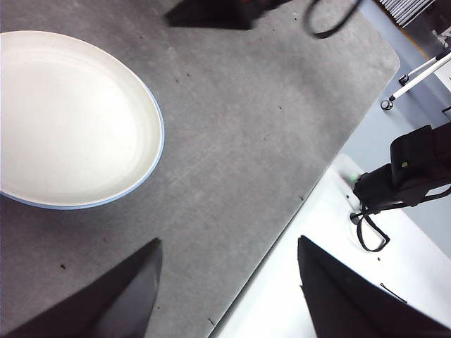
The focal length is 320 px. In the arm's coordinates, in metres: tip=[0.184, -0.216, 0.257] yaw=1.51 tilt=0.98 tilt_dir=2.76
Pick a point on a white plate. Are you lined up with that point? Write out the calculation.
White plate: pixel (83, 132)
Going straight down, the gripper lands at: (128, 318)
Error right in the image ~ -0.078 m
Error up in the image ~ 0.163 m
Image right, in the arm's axes = (cos(yaw), sin(yaw)) = (cos(1.51), sin(1.51)) = (0.061, 0.998)
Image up, in the arm's axes = (-sin(yaw), cos(yaw)) = (-0.998, 0.061)
Move = error right * image right + error up * image up = -0.078 * (0.061, 0.998) + 0.163 * (-0.998, 0.061) = (-0.167, -0.068) m
Goal = tip + move = (0.184, -0.216) + (-0.167, -0.068) = (0.017, -0.284) m
Distance to move = sqrt((-0.167)**2 + (-0.068)**2) = 0.180 m
Lined up (within 0.02 m)? 0.180 >= 0.02, so no
